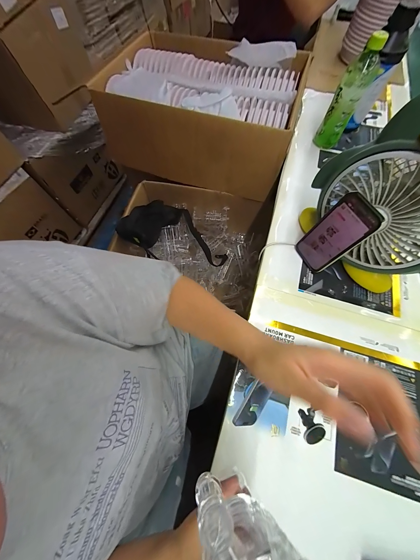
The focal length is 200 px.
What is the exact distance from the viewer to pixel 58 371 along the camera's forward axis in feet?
0.55

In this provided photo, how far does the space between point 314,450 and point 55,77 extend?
6.240 ft

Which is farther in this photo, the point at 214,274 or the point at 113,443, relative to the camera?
the point at 214,274

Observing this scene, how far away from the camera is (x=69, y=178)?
1.04 m

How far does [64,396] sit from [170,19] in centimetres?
268.1

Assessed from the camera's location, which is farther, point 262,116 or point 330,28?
point 330,28

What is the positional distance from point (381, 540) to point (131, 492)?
0.35 meters

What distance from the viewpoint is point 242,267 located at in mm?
791

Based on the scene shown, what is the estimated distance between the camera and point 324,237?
37.7cm

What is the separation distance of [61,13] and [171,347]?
131.6 cm

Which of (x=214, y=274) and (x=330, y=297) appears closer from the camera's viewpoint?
(x=330, y=297)

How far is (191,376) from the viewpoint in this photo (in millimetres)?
450

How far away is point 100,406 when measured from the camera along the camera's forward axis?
20.2cm

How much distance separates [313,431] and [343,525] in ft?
0.36

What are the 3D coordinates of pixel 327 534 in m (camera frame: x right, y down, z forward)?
(0.162, 0.350, 0.274)

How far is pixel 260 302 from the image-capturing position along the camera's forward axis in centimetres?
39.9

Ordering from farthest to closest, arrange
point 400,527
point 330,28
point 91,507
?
point 330,28, point 400,527, point 91,507

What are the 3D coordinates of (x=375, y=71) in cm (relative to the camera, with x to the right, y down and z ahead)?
(34.6, -43.6, 41.7)

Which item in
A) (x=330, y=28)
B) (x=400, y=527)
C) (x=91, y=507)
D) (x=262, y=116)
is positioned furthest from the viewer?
(x=330, y=28)

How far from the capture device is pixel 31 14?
0.76 metres

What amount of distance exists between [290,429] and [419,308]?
347 mm

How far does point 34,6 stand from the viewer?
2.321ft

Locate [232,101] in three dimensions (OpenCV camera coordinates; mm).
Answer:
(66, -515, 575)
